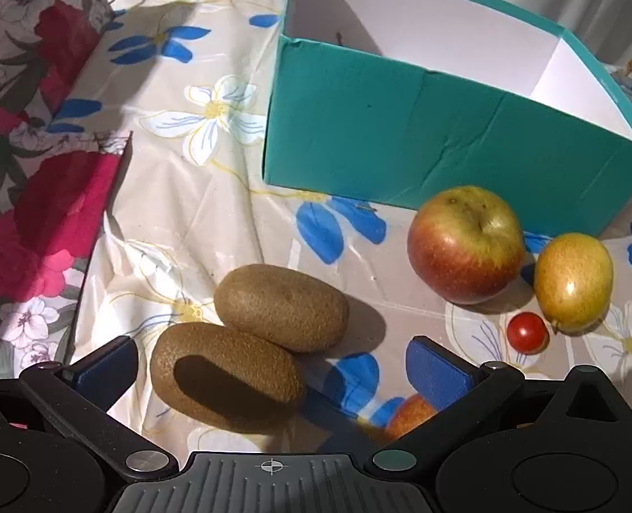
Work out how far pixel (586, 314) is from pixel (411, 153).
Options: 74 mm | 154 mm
154 mm

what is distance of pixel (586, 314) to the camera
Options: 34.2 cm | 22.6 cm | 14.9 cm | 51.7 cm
22.6 cm

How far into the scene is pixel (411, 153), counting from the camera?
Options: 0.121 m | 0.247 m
0.247 m

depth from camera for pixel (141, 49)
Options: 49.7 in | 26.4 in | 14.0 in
14.0 in

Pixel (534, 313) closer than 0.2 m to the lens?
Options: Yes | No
No

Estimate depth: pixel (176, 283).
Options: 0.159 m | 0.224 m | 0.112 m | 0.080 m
0.224 m

